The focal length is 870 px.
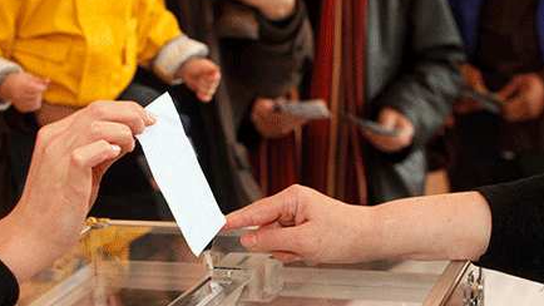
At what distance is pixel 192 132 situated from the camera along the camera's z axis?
1620 mm

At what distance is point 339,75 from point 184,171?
139 cm

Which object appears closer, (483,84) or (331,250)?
(331,250)

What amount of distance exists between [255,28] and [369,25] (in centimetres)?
67

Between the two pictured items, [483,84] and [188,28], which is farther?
[483,84]

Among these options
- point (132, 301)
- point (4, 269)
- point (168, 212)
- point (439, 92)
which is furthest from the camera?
point (439, 92)

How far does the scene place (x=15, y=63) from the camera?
52.9 inches

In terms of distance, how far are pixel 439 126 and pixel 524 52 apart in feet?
1.61

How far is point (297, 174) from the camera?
7.66 ft

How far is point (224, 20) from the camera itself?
62.9 inches

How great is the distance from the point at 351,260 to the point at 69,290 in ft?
1.13

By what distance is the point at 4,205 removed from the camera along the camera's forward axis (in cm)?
147

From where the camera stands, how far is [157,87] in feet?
5.04

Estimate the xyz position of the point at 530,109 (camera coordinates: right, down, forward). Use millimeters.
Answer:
(728, -122, 2530)

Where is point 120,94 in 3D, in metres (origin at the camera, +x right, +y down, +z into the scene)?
(-0.25, -0.10, 1.43)

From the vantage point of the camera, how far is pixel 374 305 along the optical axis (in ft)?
3.11

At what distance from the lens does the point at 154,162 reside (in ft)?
2.85

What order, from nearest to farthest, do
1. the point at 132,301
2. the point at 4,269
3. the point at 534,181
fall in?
1. the point at 4,269
2. the point at 132,301
3. the point at 534,181

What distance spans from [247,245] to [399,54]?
4.49ft

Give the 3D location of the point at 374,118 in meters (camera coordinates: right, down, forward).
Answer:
(0.26, -0.09, 2.27)

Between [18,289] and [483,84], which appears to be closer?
[18,289]

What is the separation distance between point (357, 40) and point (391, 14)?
13 cm

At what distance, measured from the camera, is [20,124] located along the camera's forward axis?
1.41m
